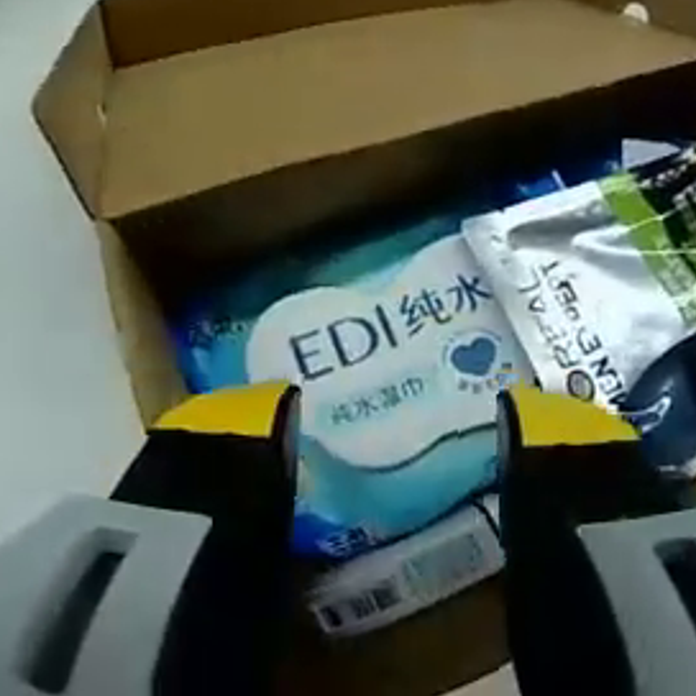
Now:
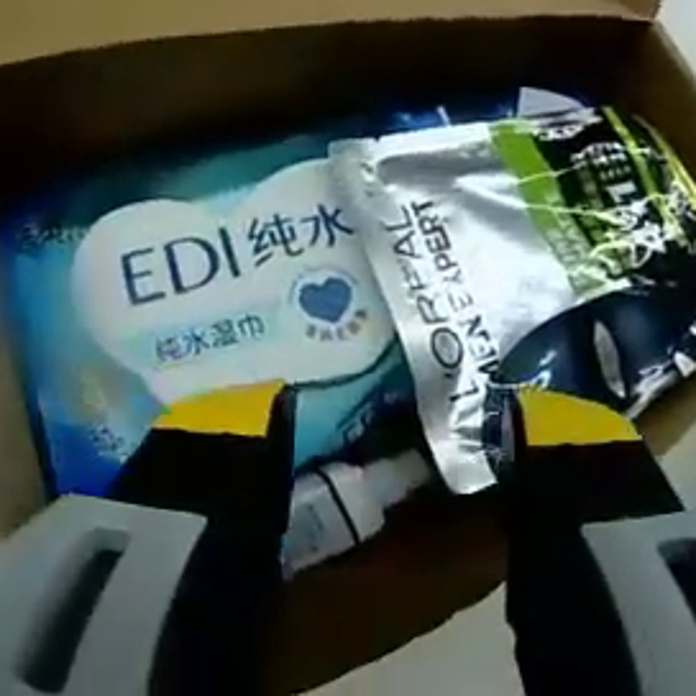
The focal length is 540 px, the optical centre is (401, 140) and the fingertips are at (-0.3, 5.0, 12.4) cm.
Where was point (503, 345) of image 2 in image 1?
[628, 378]
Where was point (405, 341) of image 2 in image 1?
[545, 385]
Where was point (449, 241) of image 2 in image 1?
[575, 294]
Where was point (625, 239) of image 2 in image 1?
out of view
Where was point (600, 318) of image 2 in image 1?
out of view
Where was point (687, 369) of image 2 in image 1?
out of view
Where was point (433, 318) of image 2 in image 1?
[568, 363]
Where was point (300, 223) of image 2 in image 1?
[445, 294]
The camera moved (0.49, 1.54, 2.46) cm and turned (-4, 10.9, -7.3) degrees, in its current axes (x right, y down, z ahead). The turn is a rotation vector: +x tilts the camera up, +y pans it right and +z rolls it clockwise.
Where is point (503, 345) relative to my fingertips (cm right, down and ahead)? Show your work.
In image 1: (628, 378)
Lens distortion: too large to triangulate
Estimated depth ~ 15.0 cm
Right of the camera ~ 3.0 cm
Down from the camera ~ 6.1 cm
From the fingertips = (right, down, depth) - fingertips = (3.0, 6.1, 15.0) - (-0.3, 5.0, 12.4) = (3.3, 1.1, 2.6) cm
Between the fingers? no
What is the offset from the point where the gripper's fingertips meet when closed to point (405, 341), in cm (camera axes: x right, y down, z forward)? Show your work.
In image 1: (545, 385)
Lens distortion: too large to triangulate
Estimated depth ~ 14.5 cm
Right of the camera ~ 0.1 cm
Down from the camera ~ 5.7 cm
From the fingertips = (right, down, depth) - fingertips = (0.1, 5.7, 14.5) - (-0.3, 5.0, 12.4) = (0.4, 0.7, 2.1) cm
Between the fingers? no
